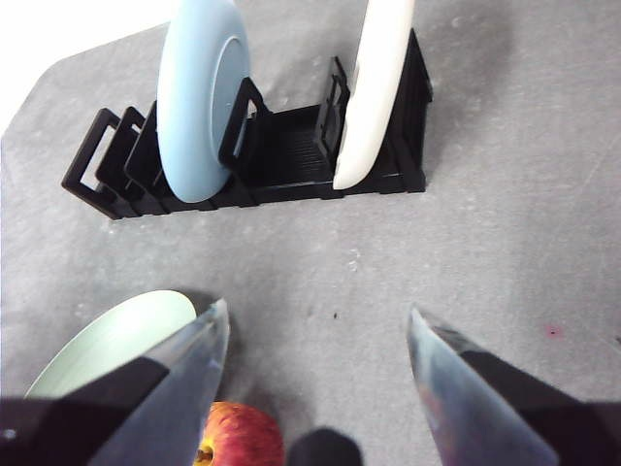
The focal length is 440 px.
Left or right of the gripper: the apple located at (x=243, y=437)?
The apple located at (x=243, y=437)? left.
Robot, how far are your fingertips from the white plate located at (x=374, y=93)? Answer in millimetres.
The gap is 173 millimetres.
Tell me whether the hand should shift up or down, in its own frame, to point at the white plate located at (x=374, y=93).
You'd move up.
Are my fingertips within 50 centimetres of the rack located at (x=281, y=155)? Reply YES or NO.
YES
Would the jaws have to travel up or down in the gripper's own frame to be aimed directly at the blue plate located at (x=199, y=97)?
In the gripper frame, the vertical direction toward the blue plate located at (x=199, y=97) is up.
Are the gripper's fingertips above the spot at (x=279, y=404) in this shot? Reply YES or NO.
YES.
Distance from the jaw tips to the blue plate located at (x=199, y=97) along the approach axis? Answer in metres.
Around 0.236 metres forward.
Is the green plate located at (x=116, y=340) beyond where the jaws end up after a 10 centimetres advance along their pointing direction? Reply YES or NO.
YES
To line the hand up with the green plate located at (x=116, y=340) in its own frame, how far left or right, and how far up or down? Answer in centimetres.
You'd move 20.1 centimetres to the left and 18.8 centimetres down.
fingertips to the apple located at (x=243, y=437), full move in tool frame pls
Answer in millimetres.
In the gripper's frame, the offset from the fingertips to the apple located at (x=243, y=437) is 48 millimetres to the left, 153 millimetres down and 100 millimetres forward.
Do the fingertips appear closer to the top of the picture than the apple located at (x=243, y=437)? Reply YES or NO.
YES.
